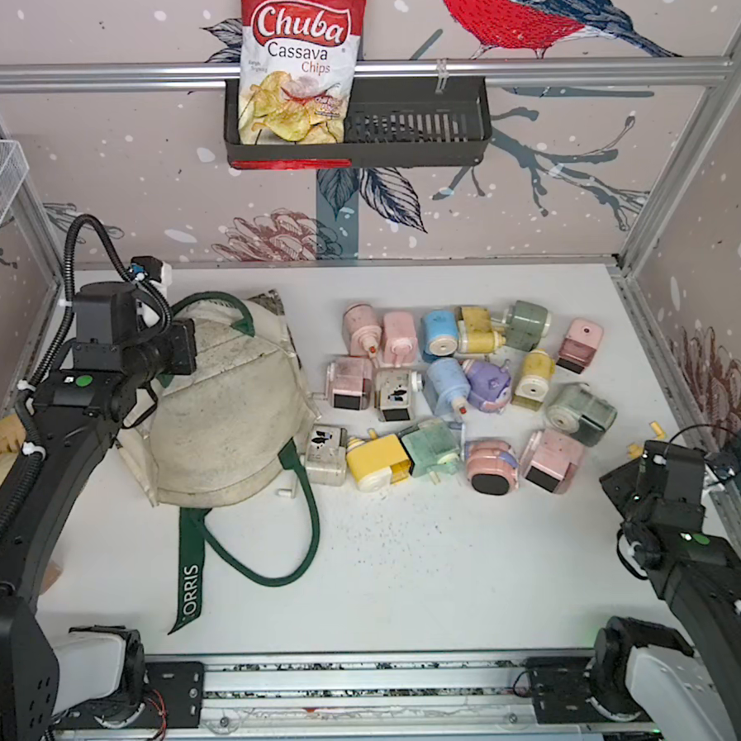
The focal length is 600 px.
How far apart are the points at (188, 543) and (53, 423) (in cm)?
40.5
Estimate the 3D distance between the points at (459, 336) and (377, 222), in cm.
30.1
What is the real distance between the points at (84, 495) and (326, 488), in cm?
37.6
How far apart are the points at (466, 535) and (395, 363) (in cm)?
30.4
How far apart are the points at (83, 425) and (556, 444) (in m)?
0.70
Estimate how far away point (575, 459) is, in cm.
90.3
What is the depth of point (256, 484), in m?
0.93
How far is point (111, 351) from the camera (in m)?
0.62
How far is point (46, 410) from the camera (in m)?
0.55
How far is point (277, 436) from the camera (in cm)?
97.2
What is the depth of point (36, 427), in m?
0.54
